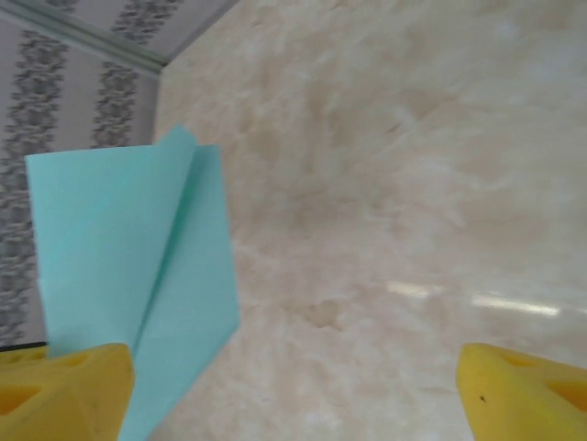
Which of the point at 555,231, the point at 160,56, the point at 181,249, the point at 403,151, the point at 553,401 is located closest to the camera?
the point at 553,401

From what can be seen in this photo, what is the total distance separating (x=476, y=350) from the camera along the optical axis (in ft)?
0.28

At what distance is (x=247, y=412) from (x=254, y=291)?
0.13 metres

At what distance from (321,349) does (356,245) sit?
3.93 inches

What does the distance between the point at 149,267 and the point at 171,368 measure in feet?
0.17

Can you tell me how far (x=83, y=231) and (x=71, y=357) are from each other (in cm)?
9.6

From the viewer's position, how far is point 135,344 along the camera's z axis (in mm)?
167

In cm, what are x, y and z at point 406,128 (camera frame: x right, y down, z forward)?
(9.1, -7.8, 29.1)

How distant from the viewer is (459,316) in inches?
9.51

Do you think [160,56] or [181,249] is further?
[160,56]

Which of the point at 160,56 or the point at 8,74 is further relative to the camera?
the point at 160,56

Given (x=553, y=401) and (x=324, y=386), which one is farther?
(x=324, y=386)

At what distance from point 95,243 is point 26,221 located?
58.4cm

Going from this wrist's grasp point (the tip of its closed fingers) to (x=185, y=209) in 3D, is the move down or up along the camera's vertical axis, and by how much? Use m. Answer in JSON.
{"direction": "up", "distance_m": 0.043}

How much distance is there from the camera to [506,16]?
0.798 ft

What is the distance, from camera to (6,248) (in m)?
0.59

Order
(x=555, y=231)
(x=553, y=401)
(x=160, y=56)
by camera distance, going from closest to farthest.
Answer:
1. (x=553, y=401)
2. (x=555, y=231)
3. (x=160, y=56)

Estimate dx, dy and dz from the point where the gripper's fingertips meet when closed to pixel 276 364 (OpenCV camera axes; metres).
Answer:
(-0.018, 0.107, 0.274)

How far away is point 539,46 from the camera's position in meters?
0.23

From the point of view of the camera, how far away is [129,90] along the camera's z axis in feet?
2.41

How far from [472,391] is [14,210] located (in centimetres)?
73.3

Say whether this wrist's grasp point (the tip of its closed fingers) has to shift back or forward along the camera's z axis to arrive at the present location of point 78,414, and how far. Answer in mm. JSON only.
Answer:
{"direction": "back", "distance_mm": 21}

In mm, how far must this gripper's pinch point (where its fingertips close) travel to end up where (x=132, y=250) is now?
105

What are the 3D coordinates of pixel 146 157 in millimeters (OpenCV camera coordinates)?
(-68, -31, 165)

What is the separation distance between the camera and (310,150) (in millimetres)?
372

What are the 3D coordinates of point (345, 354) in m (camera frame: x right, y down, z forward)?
(0.044, 0.110, 0.306)

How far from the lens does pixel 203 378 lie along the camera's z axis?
1.537 feet
